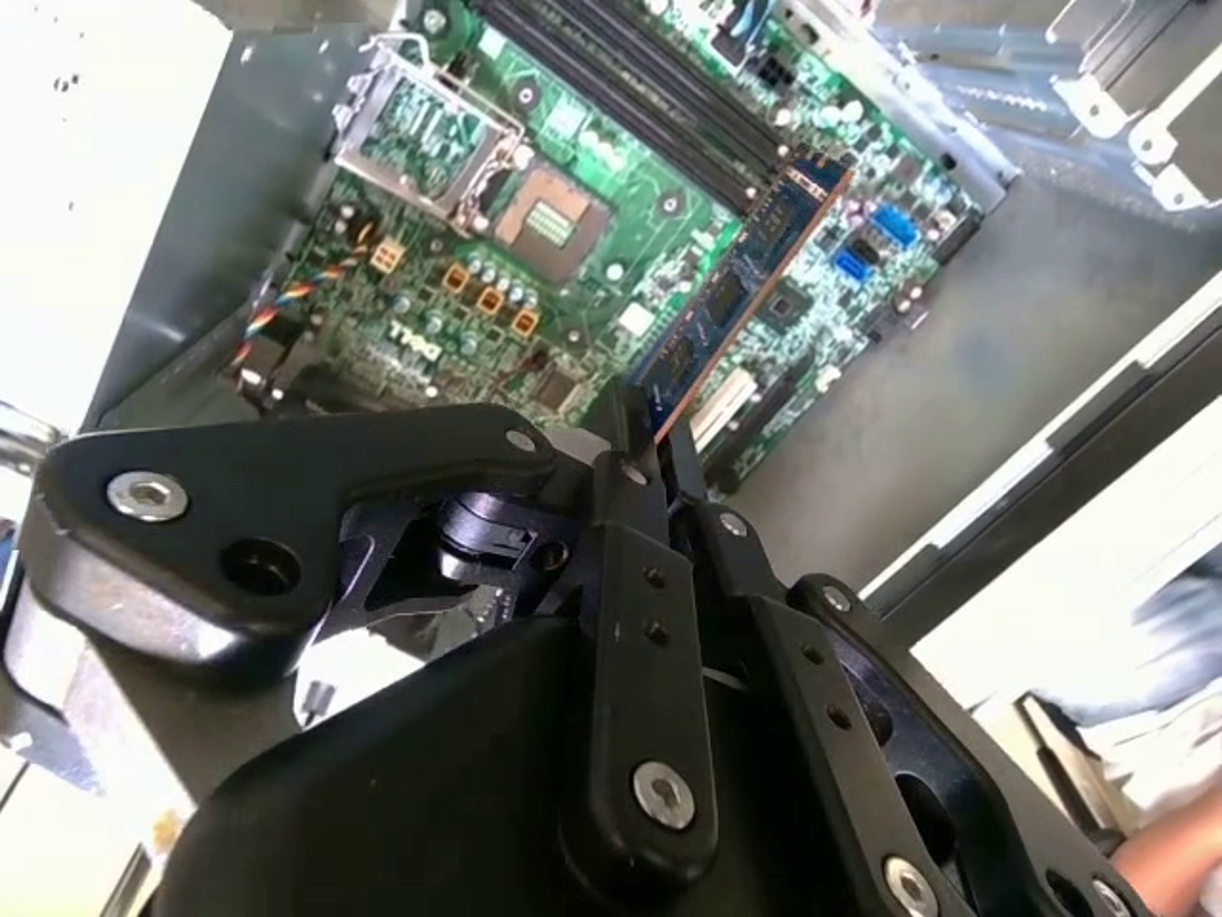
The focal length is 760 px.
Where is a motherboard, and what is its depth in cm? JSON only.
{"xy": [558, 163], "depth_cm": 32.4}
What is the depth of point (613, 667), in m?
0.07
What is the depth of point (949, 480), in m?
0.28
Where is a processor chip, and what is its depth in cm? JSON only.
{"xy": [554, 220], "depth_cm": 33.5}
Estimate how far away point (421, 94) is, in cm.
30.9
